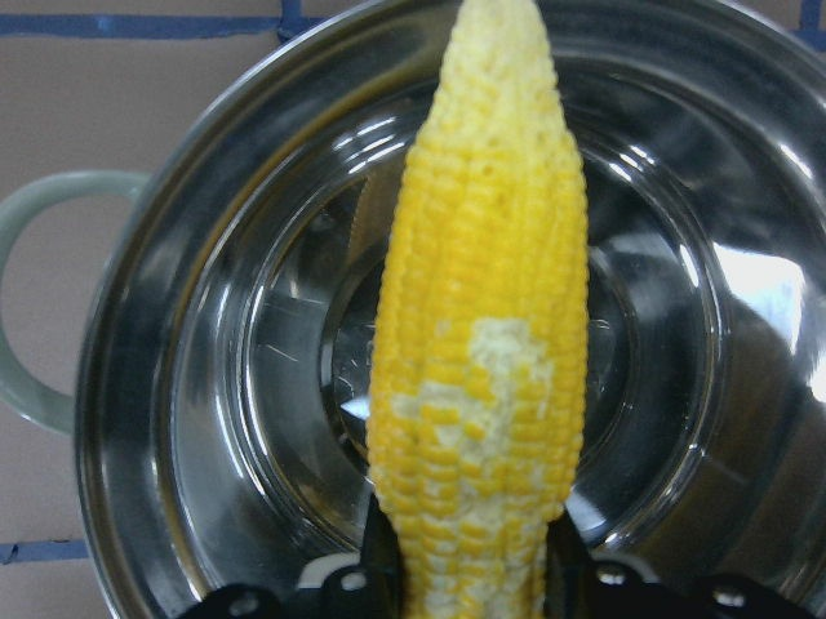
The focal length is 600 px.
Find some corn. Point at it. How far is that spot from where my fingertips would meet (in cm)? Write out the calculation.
Where the fingertips would meet: at (462, 526), depth ≈ 16.0 cm
Corn: at (478, 381), depth ≈ 12.2 cm
Ahead = object depth - fingertip depth = 12.2 - 16.0 = -3.8 cm
Right of the fingertips ≈ 0.0 cm
Down from the fingertips ≈ -4.3 cm
Total distance = √(ahead² + right² + down²) = √((-3.8)² + 0.0² + (-4.3)²) = 5.7 cm
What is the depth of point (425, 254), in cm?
12.3
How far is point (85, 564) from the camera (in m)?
0.291
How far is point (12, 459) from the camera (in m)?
0.280
